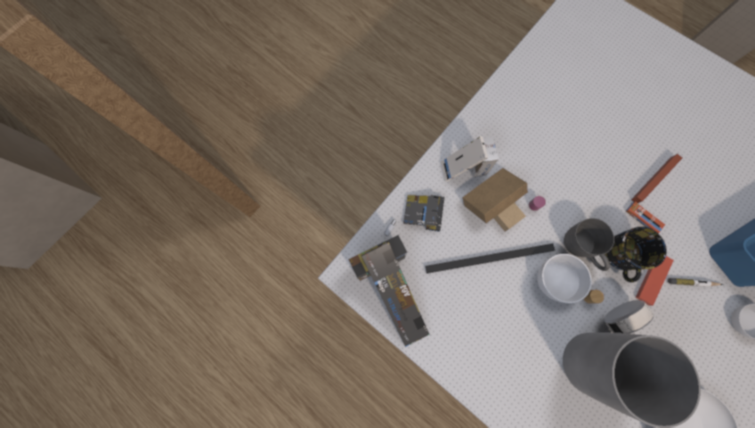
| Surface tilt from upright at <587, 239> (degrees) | 89 |
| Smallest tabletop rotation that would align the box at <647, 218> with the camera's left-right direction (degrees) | 43 |
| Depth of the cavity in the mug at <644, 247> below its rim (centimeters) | 6.8 |
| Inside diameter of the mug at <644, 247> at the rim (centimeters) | 8.3 |
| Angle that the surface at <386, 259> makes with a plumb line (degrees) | 58 |
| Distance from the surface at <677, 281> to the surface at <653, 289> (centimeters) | 5.8 |
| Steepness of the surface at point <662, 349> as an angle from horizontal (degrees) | 89 |
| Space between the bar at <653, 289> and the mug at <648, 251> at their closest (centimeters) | 2.3 |
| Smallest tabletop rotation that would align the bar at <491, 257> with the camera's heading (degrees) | 84 |
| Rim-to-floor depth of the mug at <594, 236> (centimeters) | 6.6 |
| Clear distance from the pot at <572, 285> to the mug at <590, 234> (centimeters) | 1.2 |
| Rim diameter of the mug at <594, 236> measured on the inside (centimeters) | 7.8 |
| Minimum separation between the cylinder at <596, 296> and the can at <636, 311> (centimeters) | 3.1 |
